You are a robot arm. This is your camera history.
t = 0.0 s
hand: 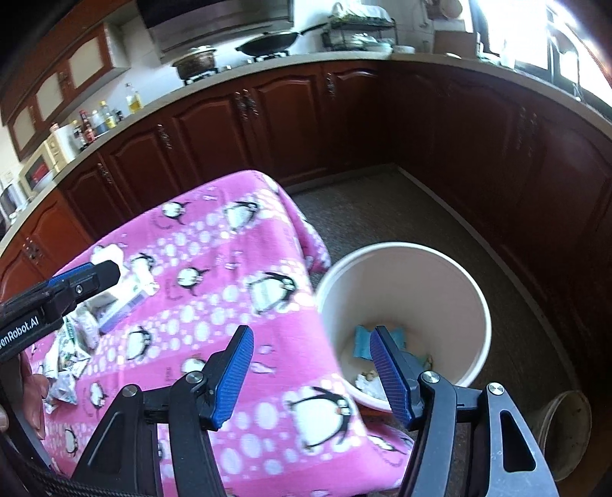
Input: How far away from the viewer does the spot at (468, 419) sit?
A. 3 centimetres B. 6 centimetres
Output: B
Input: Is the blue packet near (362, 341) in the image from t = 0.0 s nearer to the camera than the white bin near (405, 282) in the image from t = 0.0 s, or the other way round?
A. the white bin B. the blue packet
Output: A
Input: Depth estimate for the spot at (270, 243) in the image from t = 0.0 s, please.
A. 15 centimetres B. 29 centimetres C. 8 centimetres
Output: B
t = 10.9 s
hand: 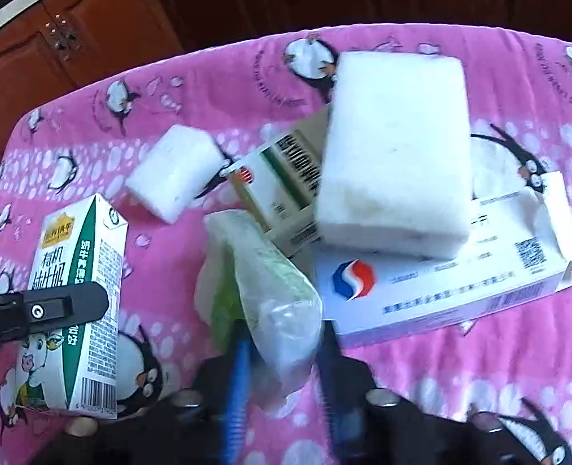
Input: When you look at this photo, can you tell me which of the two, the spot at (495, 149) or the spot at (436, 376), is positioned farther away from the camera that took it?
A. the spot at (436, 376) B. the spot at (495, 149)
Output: B
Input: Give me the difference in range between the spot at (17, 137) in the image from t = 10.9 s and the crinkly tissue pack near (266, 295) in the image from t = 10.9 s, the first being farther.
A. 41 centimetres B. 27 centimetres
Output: B
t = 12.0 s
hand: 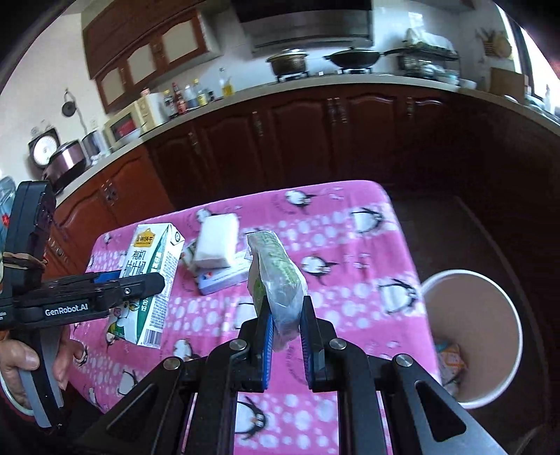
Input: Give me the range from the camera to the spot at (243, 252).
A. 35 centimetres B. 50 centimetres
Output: A
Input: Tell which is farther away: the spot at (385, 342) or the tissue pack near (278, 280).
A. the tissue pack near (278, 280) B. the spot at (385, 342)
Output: B
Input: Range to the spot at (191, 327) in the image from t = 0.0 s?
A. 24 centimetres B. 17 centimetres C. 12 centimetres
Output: A
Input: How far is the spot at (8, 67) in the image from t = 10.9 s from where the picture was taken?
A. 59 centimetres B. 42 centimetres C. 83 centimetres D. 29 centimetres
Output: A
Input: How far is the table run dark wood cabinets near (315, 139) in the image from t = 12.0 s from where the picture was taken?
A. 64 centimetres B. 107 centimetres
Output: B
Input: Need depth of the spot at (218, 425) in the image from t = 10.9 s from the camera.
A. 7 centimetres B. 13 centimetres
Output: A
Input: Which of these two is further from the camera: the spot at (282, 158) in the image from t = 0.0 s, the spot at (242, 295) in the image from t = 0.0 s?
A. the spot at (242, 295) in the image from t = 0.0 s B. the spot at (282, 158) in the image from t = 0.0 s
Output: B
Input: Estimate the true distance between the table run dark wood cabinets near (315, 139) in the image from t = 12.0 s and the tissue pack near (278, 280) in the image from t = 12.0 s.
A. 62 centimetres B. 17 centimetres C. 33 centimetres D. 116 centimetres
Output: D
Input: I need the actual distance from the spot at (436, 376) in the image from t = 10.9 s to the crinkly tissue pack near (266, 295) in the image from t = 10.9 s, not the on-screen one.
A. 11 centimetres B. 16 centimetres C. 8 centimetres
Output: C
